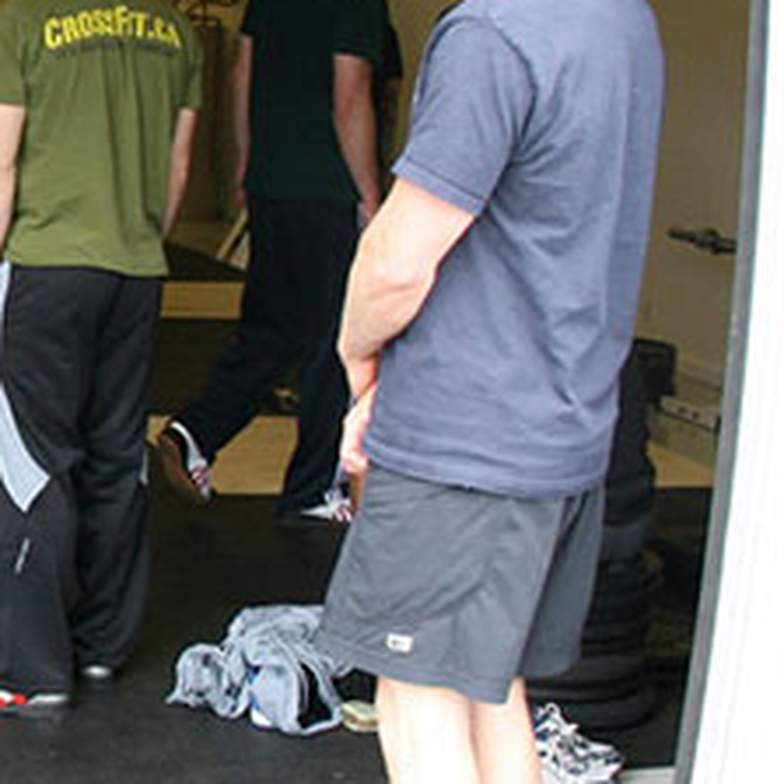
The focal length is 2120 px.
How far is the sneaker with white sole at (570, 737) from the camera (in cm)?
381.4
